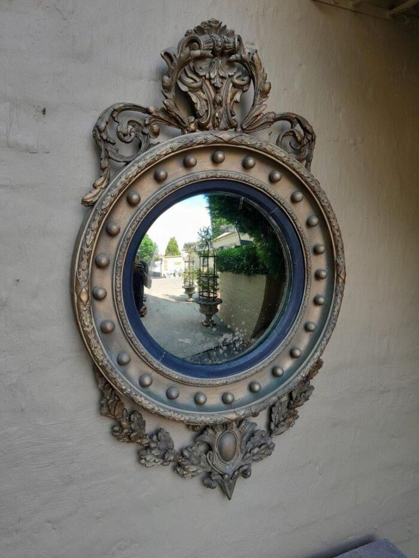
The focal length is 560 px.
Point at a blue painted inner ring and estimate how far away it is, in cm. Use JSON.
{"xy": [282, 320], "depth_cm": 136.6}
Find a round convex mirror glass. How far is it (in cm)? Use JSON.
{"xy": [211, 277], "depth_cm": 129.2}
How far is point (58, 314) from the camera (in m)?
1.176
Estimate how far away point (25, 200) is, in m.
1.138
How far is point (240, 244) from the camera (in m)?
1.317
